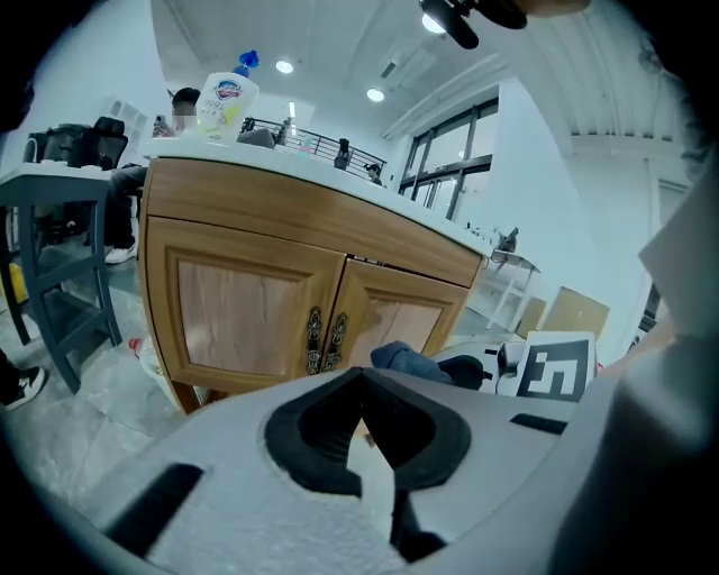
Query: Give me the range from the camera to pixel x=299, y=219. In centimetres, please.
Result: The depth is 18.8 cm.
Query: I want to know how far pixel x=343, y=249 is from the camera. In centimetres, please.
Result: Close to 21.7 cm.
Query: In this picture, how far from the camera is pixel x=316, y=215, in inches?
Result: Roughly 7.6 in from the viewpoint.
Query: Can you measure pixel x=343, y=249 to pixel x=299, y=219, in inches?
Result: Estimated: 2.6 in.
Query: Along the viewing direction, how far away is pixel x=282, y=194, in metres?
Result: Pixel x=282, y=194 sits about 0.172 m away.
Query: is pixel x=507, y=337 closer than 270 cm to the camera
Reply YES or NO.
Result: YES
